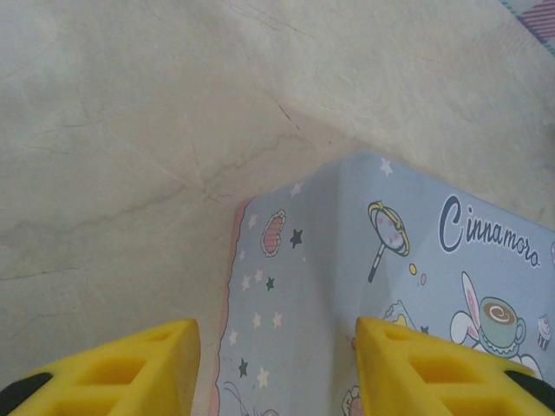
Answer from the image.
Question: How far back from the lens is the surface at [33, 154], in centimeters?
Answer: 12.3 centimeters

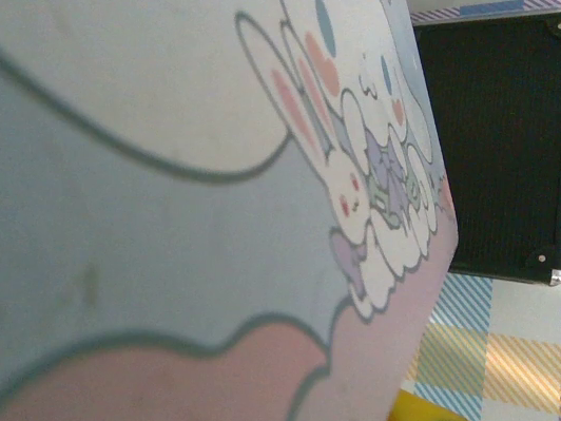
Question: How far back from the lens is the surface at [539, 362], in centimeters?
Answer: 54.9 centimeters

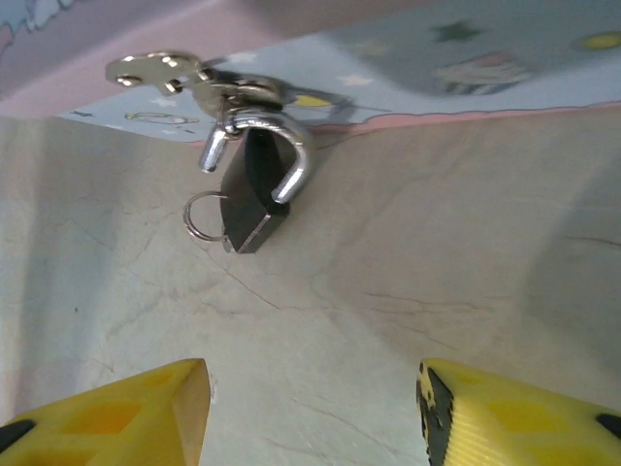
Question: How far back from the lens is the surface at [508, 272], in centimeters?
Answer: 9.1 centimeters

